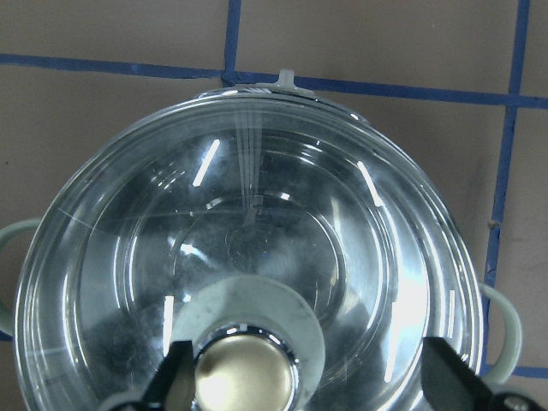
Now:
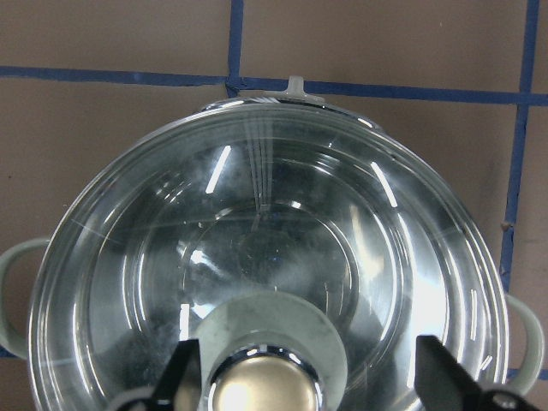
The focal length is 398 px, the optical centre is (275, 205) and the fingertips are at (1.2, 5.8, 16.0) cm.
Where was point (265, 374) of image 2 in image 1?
[243, 352]
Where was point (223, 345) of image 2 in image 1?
[204, 326]
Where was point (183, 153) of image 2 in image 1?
[172, 142]
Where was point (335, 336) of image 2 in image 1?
[314, 321]
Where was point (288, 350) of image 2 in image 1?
[267, 331]
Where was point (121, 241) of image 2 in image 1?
[109, 231]
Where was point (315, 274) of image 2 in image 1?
[303, 265]
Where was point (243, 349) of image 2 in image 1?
[223, 328]
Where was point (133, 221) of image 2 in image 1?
[124, 210]
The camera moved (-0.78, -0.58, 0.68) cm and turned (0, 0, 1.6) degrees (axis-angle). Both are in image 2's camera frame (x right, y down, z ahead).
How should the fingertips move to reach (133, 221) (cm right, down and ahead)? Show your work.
In image 1: (124, 210)
Lens distortion: small
Without the rotation = (124, 210) rotated by (0, 0, -1.6) degrees = (124, 214)
Disparity in x = 124 − 133 = -9 px, too small to triangulate
Depth by eye ≈ 21.9 cm
Right of the camera = (x − centre x) × depth / focal length = (133 − 275) × 21.9 / 398 = -7.8 cm
Down from the camera = (y − centre y) × depth / focal length = (221 − 205) × 21.9 / 398 = 0.9 cm
Offset = (right, down, depth) − fingertips = (-7.8, 0.9, 21.9) − (1.2, 5.8, 16.0) = (-9.0, -4.9, 5.9) cm
Is that point where the fingertips would close? no
